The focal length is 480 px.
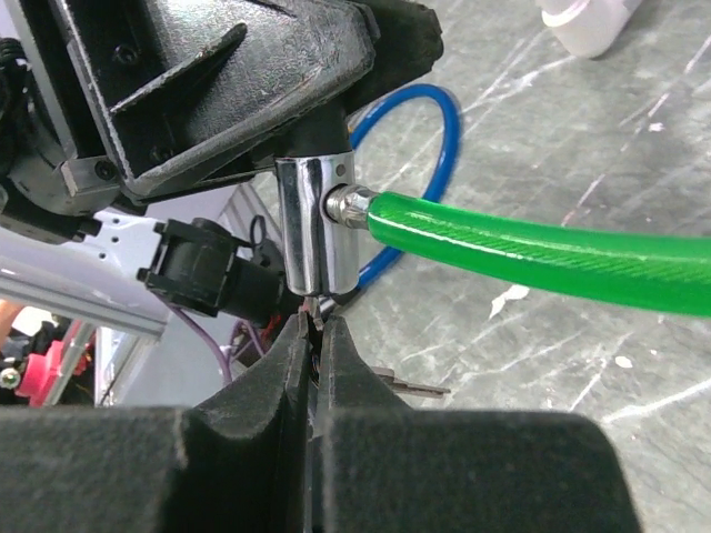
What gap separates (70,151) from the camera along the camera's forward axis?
0.467 ft

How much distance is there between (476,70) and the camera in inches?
17.16

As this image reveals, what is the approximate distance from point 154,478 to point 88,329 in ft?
4.542

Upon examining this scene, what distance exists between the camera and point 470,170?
395 millimetres

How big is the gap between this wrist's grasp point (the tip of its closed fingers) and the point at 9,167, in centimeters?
17.5

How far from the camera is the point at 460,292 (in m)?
0.358

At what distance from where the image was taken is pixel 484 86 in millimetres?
420

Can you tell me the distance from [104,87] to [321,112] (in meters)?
0.064

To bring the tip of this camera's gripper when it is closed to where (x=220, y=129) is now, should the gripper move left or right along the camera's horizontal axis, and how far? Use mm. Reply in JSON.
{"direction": "left", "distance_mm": 25}

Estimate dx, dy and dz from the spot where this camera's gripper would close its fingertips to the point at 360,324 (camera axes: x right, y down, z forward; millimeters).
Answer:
(15, 34, 283)

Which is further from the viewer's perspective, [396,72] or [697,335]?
[697,335]

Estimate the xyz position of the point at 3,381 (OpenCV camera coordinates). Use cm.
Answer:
(-92.7, 30.3, 122.7)

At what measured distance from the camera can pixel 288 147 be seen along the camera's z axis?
125mm

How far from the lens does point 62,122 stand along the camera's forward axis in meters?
0.140

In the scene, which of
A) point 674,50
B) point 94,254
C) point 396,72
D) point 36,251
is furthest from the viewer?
point 36,251

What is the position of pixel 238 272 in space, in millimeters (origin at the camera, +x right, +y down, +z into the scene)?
(-121, 6, 494)

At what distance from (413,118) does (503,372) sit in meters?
0.278

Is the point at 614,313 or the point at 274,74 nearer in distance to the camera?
the point at 274,74

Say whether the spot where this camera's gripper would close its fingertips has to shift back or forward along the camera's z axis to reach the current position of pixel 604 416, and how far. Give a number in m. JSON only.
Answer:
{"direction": "forward", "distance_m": 0.106}

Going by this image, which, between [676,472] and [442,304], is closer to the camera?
[676,472]

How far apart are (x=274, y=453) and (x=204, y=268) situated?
1.388ft

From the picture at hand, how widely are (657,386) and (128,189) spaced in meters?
0.254

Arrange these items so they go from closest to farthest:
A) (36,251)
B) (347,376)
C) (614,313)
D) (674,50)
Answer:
1. (347,376)
2. (614,313)
3. (674,50)
4. (36,251)

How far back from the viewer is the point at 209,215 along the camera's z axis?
78.7 cm

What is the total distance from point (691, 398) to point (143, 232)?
1.401ft

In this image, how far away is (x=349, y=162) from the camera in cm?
12.9

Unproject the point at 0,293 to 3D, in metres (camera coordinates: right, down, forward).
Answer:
(-0.514, 0.039, 0.673)
